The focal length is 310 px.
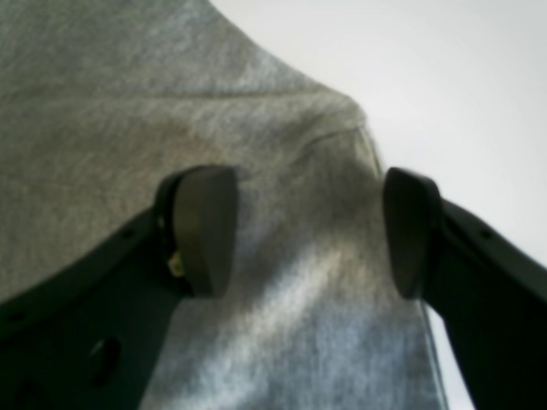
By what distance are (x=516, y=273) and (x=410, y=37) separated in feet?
0.354

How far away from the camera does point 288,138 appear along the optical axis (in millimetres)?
109

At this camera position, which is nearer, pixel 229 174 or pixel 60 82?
pixel 229 174

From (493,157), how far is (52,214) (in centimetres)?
16.8

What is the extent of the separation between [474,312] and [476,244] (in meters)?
0.015

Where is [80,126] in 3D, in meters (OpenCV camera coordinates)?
(-0.069, -0.028, 0.121)

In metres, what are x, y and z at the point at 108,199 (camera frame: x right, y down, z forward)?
(-0.058, -0.002, 0.119)

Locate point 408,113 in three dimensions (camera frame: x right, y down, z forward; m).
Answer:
(0.055, -0.037, 0.121)

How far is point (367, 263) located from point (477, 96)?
0.083 meters

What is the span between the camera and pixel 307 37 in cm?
13.0

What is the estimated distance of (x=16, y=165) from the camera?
0.124 metres

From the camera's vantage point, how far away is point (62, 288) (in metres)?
0.064

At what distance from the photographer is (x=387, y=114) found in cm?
12.2

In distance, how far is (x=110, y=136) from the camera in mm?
120

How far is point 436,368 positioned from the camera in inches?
4.14

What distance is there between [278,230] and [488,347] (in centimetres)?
6.6

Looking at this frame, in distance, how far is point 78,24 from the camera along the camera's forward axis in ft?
0.473

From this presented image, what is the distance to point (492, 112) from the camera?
116 millimetres

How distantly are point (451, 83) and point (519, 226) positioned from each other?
0.206 ft
